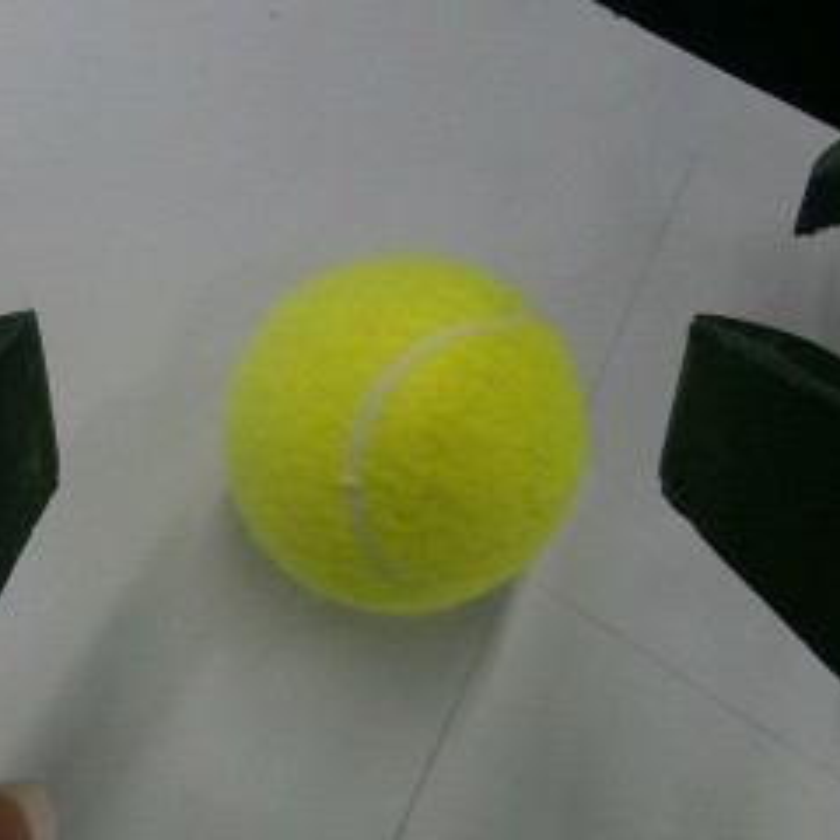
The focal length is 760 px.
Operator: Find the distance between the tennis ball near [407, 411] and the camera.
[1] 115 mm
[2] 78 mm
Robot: 1
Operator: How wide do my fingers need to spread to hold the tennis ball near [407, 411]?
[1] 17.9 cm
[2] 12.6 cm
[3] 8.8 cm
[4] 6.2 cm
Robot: 4
